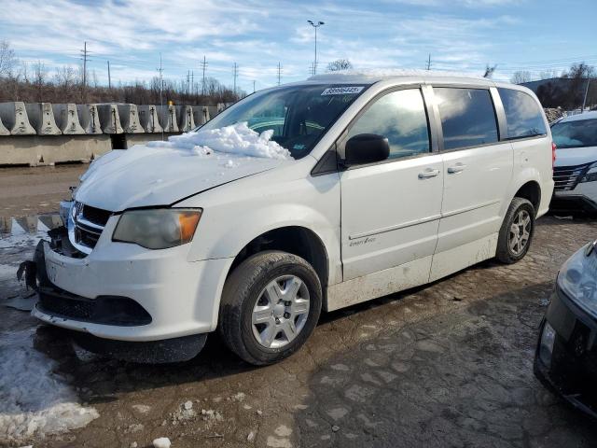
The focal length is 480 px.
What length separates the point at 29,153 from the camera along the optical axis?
39.3 ft

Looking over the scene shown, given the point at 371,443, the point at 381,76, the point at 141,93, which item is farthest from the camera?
the point at 141,93

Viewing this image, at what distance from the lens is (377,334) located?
3504mm

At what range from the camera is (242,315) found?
2766 mm

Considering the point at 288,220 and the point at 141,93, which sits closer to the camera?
the point at 288,220

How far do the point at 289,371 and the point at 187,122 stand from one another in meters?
13.1

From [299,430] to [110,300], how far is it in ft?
4.02

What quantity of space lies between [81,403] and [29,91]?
39.8 m

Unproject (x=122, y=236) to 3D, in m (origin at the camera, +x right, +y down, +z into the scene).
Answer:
(-0.94, 0.07, 2.58)

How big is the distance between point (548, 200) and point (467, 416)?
11.7ft

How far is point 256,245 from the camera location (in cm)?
305

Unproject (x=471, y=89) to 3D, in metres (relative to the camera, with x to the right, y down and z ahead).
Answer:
(1.57, -1.23, 4.36)

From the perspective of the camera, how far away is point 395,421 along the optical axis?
253 cm

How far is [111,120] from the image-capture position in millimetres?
13086

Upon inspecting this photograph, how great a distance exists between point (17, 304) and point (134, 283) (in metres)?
1.95

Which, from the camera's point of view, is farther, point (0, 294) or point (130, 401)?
point (0, 294)

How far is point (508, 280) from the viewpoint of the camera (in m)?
4.66

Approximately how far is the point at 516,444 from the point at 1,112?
12940 millimetres

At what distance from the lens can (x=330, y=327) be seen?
3625 mm

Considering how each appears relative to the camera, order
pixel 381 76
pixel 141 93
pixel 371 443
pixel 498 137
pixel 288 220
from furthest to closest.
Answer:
pixel 141 93 > pixel 498 137 > pixel 381 76 > pixel 288 220 > pixel 371 443

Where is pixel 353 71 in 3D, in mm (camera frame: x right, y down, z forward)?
(466, -1302, 4098)

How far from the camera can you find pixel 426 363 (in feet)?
10.2

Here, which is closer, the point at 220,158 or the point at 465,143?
the point at 220,158
